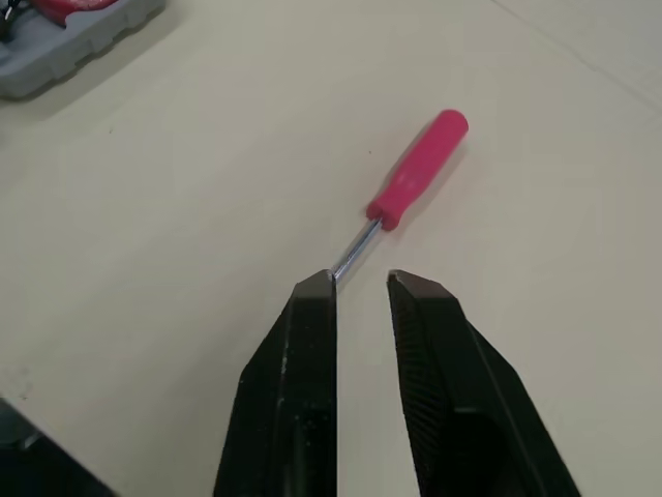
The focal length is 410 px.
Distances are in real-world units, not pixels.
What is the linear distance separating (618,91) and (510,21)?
0.327ft

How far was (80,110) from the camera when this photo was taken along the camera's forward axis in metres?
0.201

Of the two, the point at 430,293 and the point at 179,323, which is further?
the point at 179,323

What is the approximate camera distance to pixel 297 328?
2.73 inches

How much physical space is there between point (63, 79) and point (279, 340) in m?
0.214

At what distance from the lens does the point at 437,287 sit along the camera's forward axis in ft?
0.269

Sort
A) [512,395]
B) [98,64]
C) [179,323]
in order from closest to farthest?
[512,395], [179,323], [98,64]

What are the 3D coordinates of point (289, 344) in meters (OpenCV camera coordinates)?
(-0.007, 0.015, 0.067)

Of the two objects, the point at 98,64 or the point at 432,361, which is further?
the point at 98,64

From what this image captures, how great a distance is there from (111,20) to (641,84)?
14.97 inches

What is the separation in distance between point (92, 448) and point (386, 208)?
16.5 centimetres

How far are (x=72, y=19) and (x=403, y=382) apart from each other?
23.6 cm

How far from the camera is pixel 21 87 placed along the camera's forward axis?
192 millimetres

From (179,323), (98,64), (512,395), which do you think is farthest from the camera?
(98,64)

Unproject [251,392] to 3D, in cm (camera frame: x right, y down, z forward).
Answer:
(-1.2, 2.2, 6.2)

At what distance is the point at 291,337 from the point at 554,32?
0.362m

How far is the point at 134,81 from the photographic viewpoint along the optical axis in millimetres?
213

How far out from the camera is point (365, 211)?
217 millimetres

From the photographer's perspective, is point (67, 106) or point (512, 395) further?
point (67, 106)

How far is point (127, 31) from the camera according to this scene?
222mm

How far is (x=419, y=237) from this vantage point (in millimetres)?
221

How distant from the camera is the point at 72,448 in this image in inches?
6.07

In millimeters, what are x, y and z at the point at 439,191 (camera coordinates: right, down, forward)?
(63, -35, 234)
